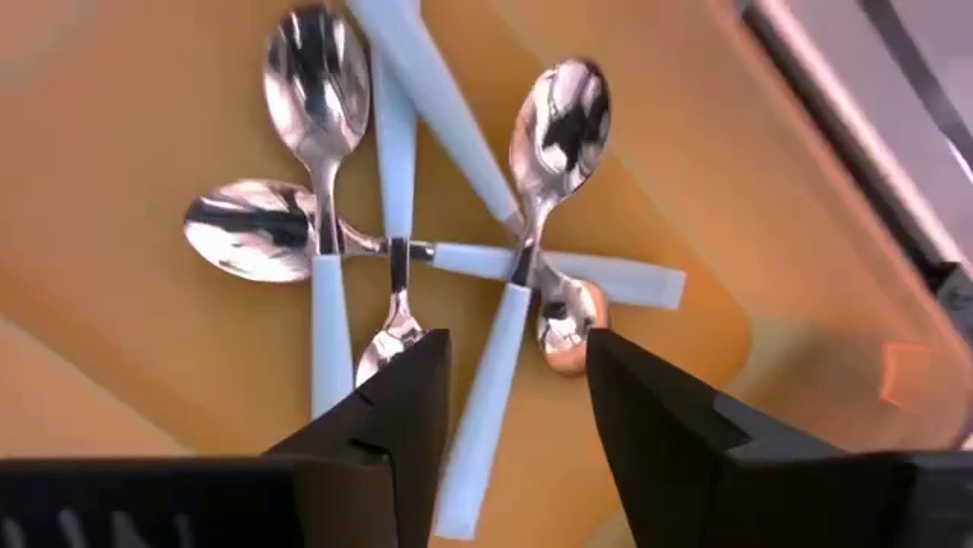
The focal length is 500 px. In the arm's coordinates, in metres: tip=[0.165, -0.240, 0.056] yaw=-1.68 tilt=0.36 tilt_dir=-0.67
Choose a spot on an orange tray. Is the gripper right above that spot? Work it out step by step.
Orange tray: pixel (137, 379)
Where the gripper would land: (481, 321)
Offset right in the picture: about -0.104 m
Offset up in the picture: about -0.015 m
Picture right, in the arm's axes = (cos(yaw), sin(yaw)) = (cos(-1.68), sin(-1.68)) = (-0.109, -0.994)
Picture up, in the arm's axes = (-sin(yaw), cos(yaw)) = (0.994, -0.109)
Move = offset right * picture right + offset up * picture up = -0.104 * (-0.109, -0.994) + (-0.015) * (0.994, -0.109) = (-0.004, 0.105) m
New position = tip + move = (0.165, -0.240) + (-0.004, 0.105) = (0.161, -0.135) m
Length of the move = sqrt((-0.004)^2 + 0.105^2) = 0.105 m
Lined up (within 0.02 m)? 0.105 >= 0.02, so no
